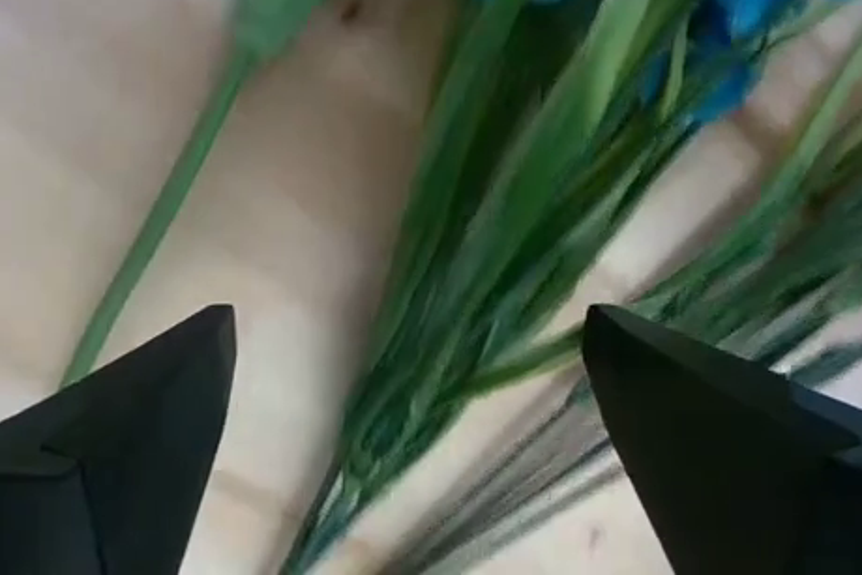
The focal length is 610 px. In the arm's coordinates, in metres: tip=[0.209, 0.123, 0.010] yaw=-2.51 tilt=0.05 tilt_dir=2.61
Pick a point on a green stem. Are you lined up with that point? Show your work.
Green stem: at (244, 62)
Going straight down, the gripper lands at: (426, 334)
Error right in the picture ≈ -0.033 m
Error up in the picture ≈ 0.045 m
Picture right, in the arm's axes = (cos(yaw), sin(yaw)) = (cos(-2.51), sin(-2.51)) = (-0.807, -0.590)
Picture up, in the arm's axes = (-sin(yaw), cos(yaw)) = (0.590, -0.807)
Move = error right × picture right + error up × picture up = -0.033 × (-0.807, -0.590) + 0.045 × (0.590, -0.807) = (0.053, -0.017) m
New position = tip + move = (0.209, 0.123) + (0.053, -0.017) = (0.262, 0.106) m
Distance to move = √(0.053² + (-0.017)²) = 0.056 m
Lined up (within 0.02 m)? 0.056 ≥ 0.02, so no
